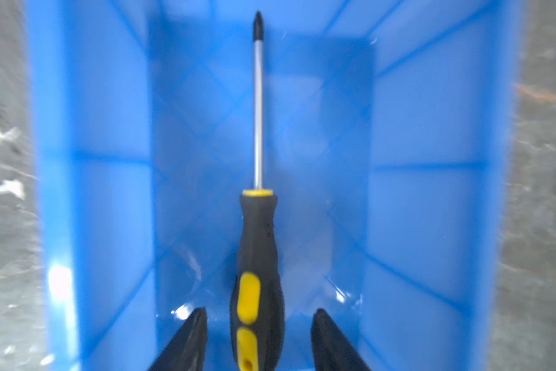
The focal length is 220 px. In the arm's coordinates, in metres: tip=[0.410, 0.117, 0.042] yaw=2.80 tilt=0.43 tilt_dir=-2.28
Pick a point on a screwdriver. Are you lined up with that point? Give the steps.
Screwdriver: at (257, 302)
Spot straight below the gripper: (259, 316)
Gap right in the picture ≈ 0.000 m
Gap up in the picture ≈ 0.005 m
Picture right, in the arm's axes = (cos(yaw), sin(yaw)) = (cos(2.80), sin(2.80)) = (-0.942, 0.335)
Picture up, in the arm's axes = (-sin(yaw), cos(yaw)) = (-0.335, -0.942)
Move = gap right * picture right + gap up * picture up = 0.000 * (-0.942, 0.335) + 0.005 * (-0.335, -0.942) = (-0.002, -0.005) m
Target = tip + move = (0.410, 0.117) + (-0.002, -0.005) = (0.408, 0.112) m
Distance to move = sqrt((-0.002)^2 + (-0.005)^2) = 0.005 m
Lined up (within 0.02 m)? 0.005 < 0.02, so yes
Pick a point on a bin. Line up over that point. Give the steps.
Bin: at (388, 77)
Spot straight below the gripper: (259, 316)
Gap right in the picture ≈ 0.068 m
Gap up in the picture ≈ 0.103 m
Picture right, in the arm's axes = (cos(yaw), sin(yaw)) = (cos(2.80), sin(2.80)) = (-0.942, 0.335)
Picture up, in the arm's axes = (-sin(yaw), cos(yaw)) = (-0.335, -0.942)
Move = gap right * picture right + gap up * picture up = 0.068 * (-0.942, 0.335) + 0.103 * (-0.335, -0.942) = (-0.099, -0.074) m
Target = tip + move = (0.410, 0.117) + (-0.099, -0.074) = (0.311, 0.043) m
Distance to move = sqrt((-0.099)^2 + (-0.074)^2) = 0.124 m
Lined up already (within 0.02 m)? 0.124 >= 0.02, so no
